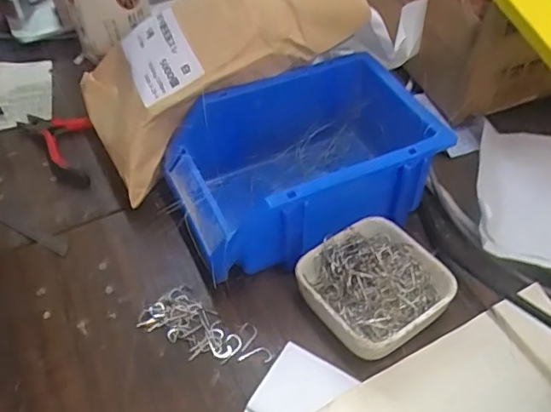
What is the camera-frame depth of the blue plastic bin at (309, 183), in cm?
41.8
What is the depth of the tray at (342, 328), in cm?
36.9
